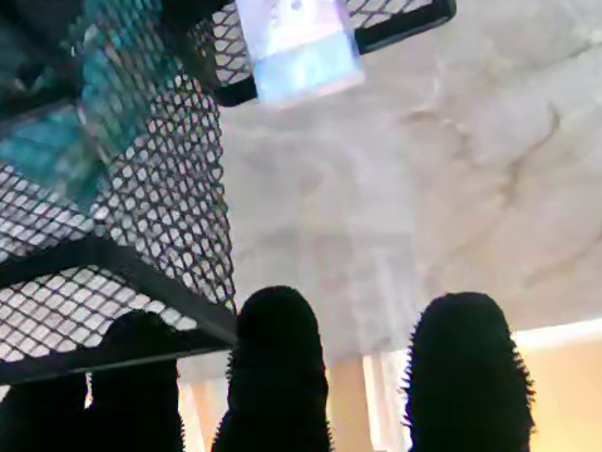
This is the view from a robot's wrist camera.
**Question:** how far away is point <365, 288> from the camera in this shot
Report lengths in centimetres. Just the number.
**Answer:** 38.9

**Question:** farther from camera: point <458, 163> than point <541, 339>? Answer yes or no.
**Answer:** no

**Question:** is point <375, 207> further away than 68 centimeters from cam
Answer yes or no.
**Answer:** no

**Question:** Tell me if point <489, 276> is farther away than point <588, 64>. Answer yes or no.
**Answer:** yes

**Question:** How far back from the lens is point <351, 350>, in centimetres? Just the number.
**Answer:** 49.4

